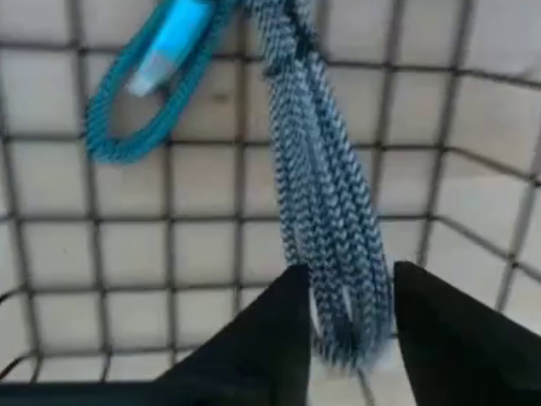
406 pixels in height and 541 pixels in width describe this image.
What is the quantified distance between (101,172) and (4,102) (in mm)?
33

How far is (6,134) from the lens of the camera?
0.14 m

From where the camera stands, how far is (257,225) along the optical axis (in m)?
0.17

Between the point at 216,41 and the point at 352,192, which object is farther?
the point at 216,41

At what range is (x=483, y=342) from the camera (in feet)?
0.21

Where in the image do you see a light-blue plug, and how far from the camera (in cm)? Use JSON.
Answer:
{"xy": [164, 47], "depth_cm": 12.9}

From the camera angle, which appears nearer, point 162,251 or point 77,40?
point 77,40

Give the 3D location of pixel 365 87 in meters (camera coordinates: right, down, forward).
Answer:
(0.032, -0.039, 0.152)

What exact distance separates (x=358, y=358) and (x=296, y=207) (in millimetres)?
37

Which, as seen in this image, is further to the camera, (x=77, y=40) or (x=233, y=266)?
(x=233, y=266)

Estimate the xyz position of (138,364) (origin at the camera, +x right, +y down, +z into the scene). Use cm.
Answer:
(-5.1, 6.3, 18.4)

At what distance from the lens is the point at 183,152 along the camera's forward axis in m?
0.15

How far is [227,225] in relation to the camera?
16.5cm

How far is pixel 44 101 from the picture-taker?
142 mm

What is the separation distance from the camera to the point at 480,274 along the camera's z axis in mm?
188

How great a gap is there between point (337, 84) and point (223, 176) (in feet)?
0.16

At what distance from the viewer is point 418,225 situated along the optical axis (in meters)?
0.17
